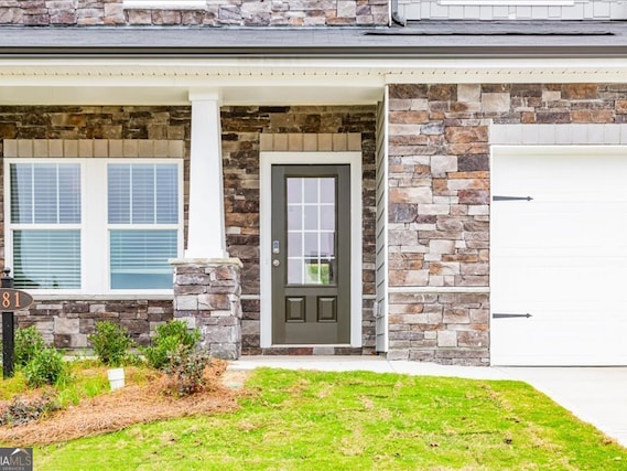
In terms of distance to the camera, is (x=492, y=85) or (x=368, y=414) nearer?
(x=368, y=414)

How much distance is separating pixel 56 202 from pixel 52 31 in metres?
1.95

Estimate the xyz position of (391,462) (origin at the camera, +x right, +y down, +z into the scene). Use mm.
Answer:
(456, 1323, 4370)

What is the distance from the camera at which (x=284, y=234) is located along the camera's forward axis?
8946 millimetres

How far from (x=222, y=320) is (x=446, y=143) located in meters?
2.88

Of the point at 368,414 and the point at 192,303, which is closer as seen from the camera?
the point at 368,414

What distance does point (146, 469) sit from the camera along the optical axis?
4.33 meters

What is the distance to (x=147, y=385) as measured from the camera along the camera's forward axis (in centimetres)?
614

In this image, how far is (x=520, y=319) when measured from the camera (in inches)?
304

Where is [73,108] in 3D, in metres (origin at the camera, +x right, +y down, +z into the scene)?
(-2.84, -1.50, 8.86)

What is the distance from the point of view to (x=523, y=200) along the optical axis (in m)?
7.75

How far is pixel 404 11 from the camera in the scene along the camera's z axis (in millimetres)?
8966

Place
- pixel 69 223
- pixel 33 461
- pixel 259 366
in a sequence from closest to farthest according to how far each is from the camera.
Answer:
pixel 33 461
pixel 259 366
pixel 69 223

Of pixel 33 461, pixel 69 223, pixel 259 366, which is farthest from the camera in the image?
pixel 69 223

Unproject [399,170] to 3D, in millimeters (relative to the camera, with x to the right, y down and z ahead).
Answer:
(874, -661, 7619)

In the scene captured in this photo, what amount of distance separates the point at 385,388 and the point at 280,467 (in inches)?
74.6

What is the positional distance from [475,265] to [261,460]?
3.85 meters

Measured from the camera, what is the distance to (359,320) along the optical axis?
889 cm

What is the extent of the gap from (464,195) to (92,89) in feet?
13.1

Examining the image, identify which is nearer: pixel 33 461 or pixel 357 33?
pixel 33 461

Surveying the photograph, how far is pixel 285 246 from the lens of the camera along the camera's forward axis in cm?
896

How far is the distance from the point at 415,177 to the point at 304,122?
1.90 meters

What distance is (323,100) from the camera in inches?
331
